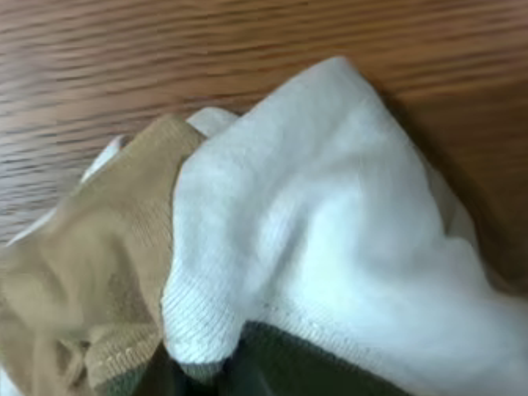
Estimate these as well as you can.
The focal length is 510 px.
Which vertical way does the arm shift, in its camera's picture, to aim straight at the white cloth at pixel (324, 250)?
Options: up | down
up
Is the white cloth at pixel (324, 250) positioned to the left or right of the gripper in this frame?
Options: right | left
right
